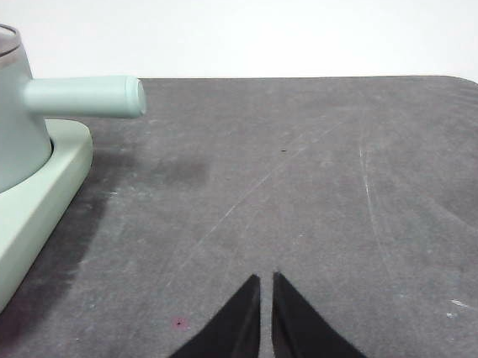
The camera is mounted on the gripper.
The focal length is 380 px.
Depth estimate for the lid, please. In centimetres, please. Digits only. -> 27.1
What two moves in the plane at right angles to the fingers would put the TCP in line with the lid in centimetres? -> left: 18.7, up: 7.9
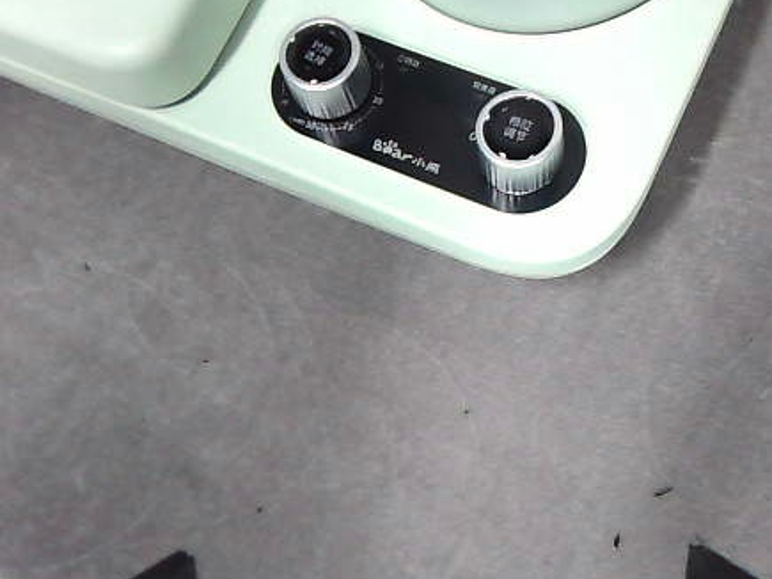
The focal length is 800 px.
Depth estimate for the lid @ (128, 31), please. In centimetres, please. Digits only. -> 31.4
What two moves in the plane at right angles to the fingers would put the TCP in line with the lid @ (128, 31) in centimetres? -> left: 12.2, up: 8.7
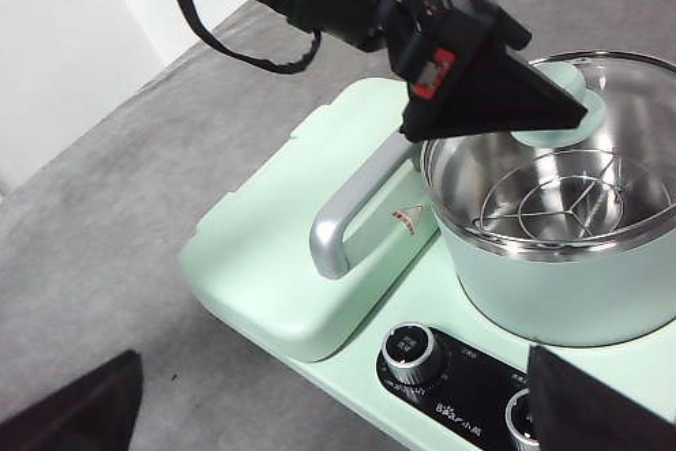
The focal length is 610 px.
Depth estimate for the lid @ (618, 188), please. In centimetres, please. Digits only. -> 37.1
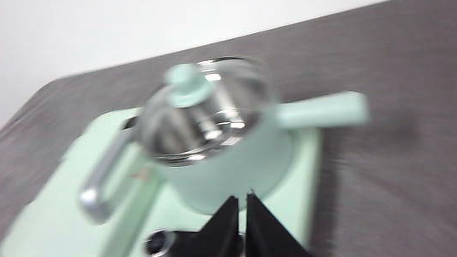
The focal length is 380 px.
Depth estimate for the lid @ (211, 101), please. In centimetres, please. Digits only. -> 40.6
